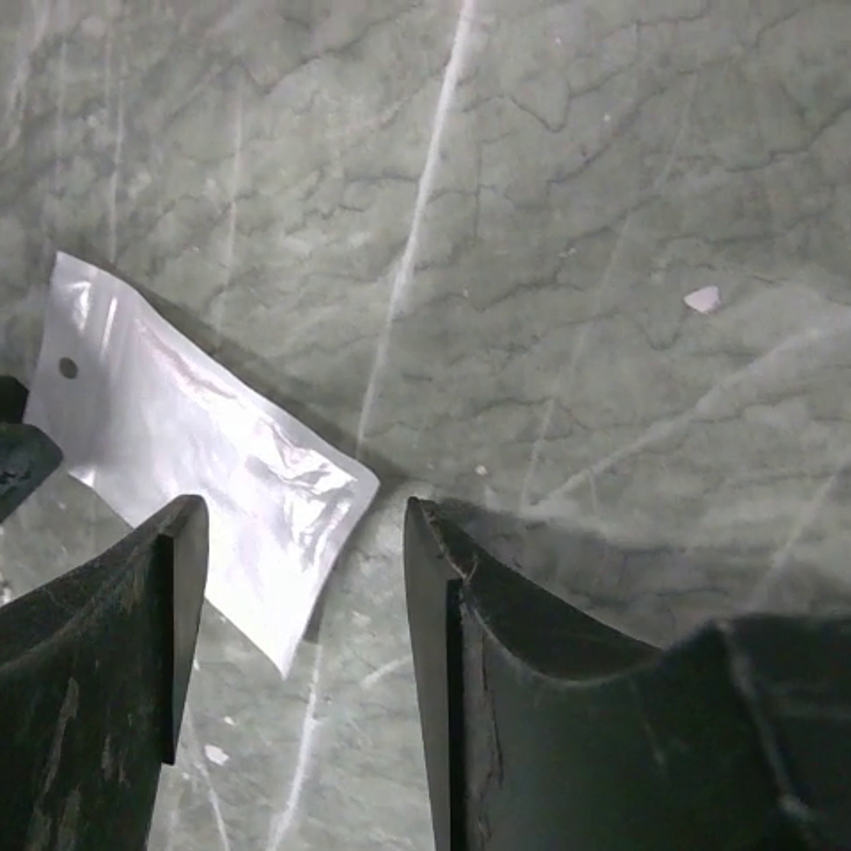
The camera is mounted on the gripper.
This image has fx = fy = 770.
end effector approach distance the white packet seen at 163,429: 3.4cm.
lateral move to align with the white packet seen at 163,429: Left: 3.5cm.
